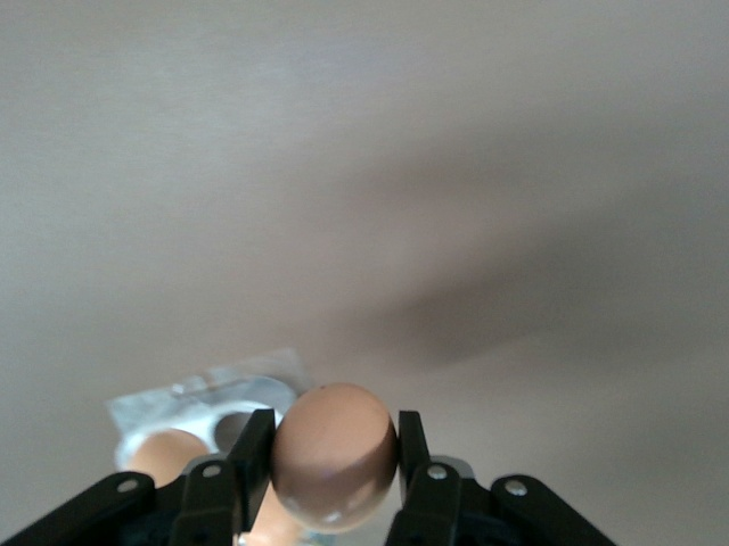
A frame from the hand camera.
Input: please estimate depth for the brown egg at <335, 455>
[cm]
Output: 13.5 cm
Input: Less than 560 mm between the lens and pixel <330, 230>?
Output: yes
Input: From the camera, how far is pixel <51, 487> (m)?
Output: 0.301 m
